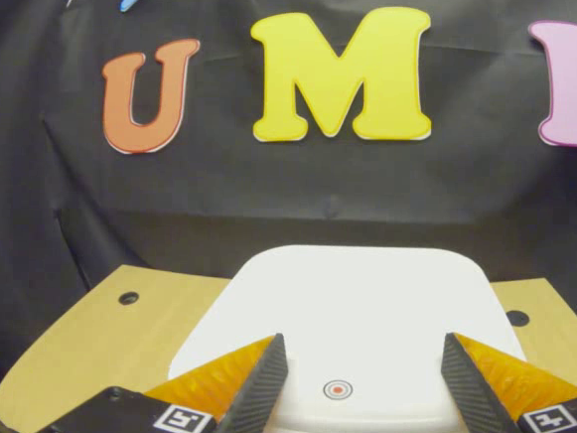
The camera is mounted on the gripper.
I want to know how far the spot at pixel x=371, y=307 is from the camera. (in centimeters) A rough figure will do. 20 centimeters
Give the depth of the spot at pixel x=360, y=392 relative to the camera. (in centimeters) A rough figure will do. 13 centimeters
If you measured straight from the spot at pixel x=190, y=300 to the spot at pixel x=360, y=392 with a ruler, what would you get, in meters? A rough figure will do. 0.63 meters
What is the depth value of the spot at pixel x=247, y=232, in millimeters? 699 millimeters
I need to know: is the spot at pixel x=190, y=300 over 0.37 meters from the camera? yes
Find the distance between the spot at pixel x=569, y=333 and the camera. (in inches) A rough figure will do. 15 inches
